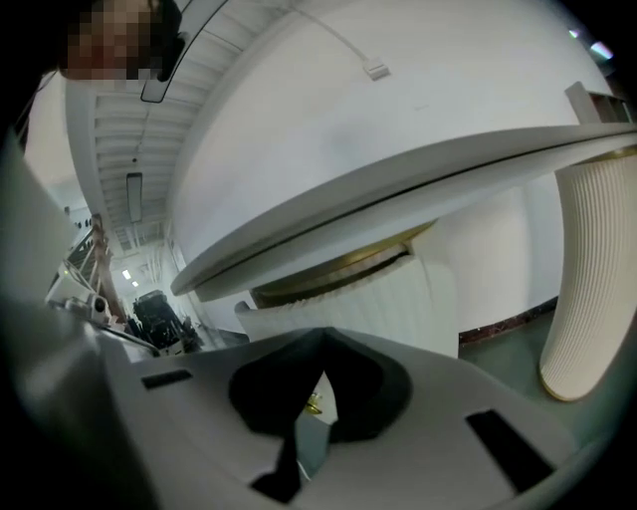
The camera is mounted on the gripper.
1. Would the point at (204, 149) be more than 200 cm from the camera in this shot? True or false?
false
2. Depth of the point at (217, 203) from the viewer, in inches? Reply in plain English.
Measured from the camera, the point at (217, 203) is 41.2 in away.
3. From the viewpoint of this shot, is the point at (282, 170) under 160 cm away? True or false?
true
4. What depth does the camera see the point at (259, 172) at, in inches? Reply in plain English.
From the viewpoint of this photo, the point at (259, 172) is 30.5 in away.
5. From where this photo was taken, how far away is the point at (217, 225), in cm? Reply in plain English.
The estimated depth of the point at (217, 225) from the camera is 111.7 cm.
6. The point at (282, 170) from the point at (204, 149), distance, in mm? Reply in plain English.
distance from the point at (282, 170) to the point at (204, 149) is roughly 1060 mm
